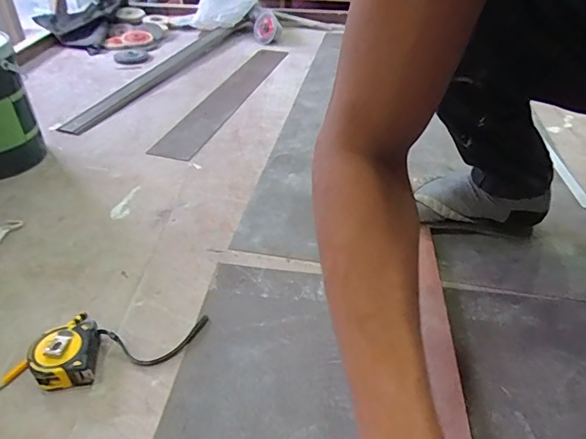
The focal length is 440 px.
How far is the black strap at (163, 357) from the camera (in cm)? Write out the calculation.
Opposite edges: (98, 333), (208, 317)
True size ≈ 13.4 cm
Apparent size = √((208 - 98)² + (333 - 317)²) = 111 px
Distance = focal length · true size / apparent size = 440 · 13.4 / 111 = 53.1 cm
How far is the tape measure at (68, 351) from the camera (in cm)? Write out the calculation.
Opposite edges: (28, 355), (98, 355)
True size ≈ 7.8 cm
Apparent size = 98 - 28 = 70 px
Distance = focal length · true size / apparent size = 440 · 7.8 / 70 = 49.0 cm
